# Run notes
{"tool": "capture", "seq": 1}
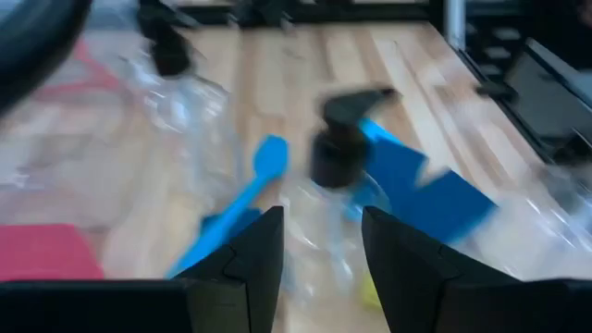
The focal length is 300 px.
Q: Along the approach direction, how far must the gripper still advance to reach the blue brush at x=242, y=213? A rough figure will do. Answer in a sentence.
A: To be level with the blue brush at x=242, y=213, the gripper must still advance 0.16 m.
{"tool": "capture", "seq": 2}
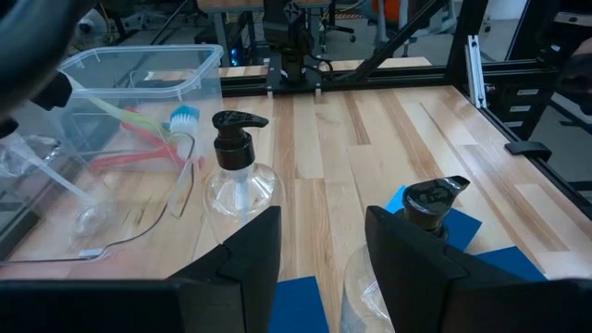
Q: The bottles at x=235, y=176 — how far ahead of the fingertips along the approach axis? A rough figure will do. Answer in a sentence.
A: The approach depth from the fingertips to the bottles at x=235, y=176 is about 0.14 m.
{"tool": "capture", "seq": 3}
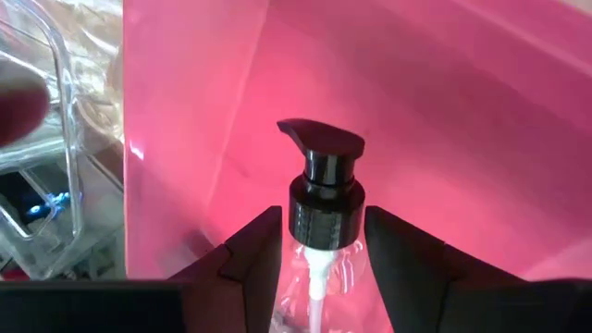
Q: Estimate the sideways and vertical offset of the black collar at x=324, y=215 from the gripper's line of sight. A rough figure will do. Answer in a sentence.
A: The horizontal and vertical correction to target the black collar at x=324, y=215 is 0.00 m to the left and 0.01 m up.
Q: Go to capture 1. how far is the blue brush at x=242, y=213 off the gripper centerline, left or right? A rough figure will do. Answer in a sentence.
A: Measured sideways from the fingers, the position of the blue brush at x=242, y=213 is 0.06 m to the left.
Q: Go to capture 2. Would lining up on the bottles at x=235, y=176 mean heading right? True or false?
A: False.
